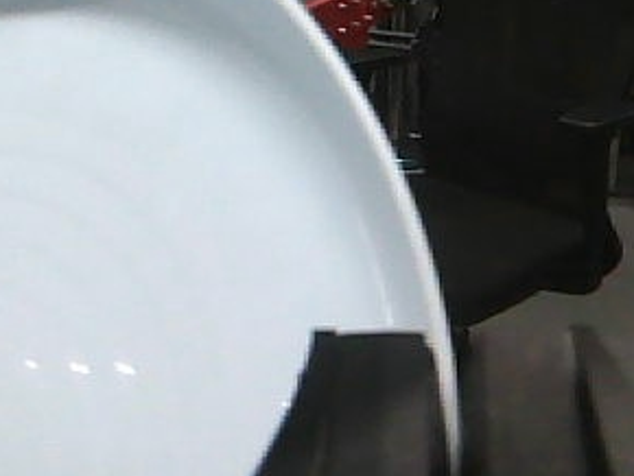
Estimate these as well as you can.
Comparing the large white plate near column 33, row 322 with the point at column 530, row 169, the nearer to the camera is the large white plate near column 33, row 322.
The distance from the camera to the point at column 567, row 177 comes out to 1.926 metres.
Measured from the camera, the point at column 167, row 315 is 0.169 metres away.
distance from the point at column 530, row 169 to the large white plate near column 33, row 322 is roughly 1.853 metres
